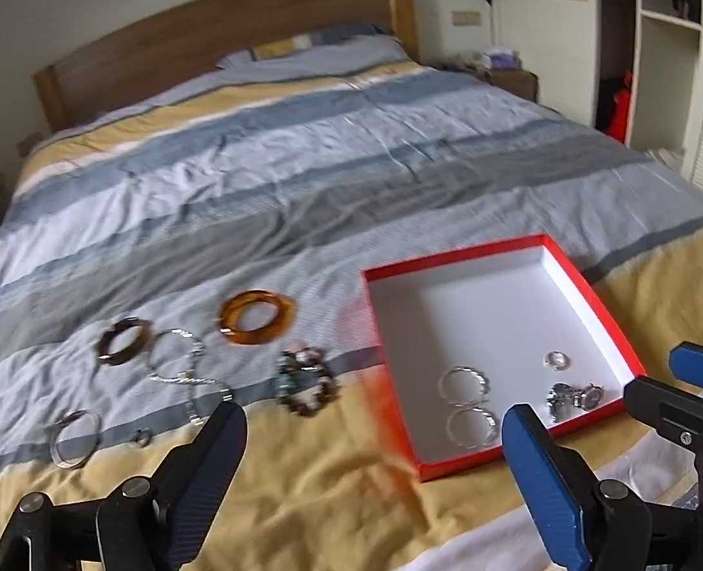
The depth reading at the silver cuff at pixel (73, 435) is 32 centimeters.
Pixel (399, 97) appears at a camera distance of 102 centimeters.
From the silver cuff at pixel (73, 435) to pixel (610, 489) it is 45 centimeters.
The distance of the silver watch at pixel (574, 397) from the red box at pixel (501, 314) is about 11 centimeters.
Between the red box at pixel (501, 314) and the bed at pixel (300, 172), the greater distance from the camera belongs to the bed.
